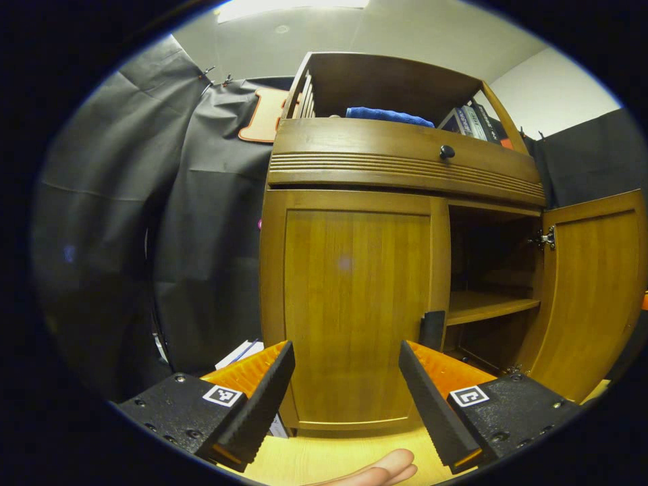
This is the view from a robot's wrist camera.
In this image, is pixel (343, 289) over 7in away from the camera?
yep
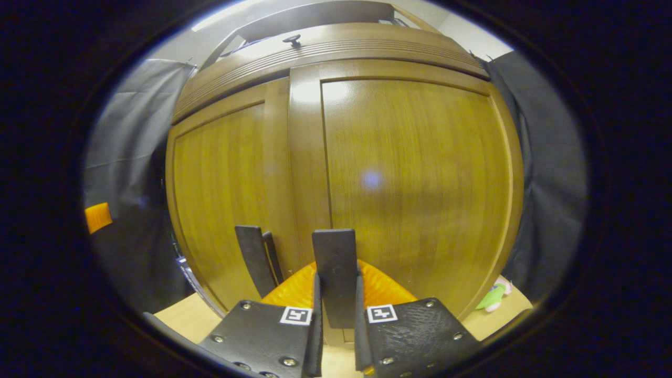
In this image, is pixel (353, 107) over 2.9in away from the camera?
yep
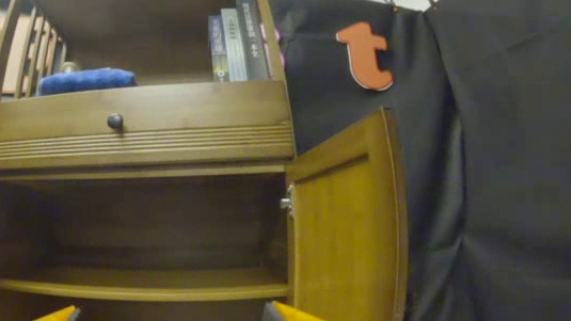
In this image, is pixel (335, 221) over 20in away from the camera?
nope
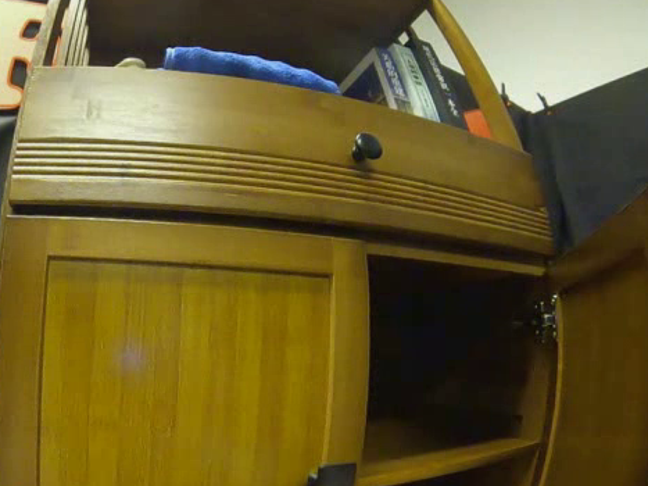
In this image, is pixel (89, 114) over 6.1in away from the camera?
yep
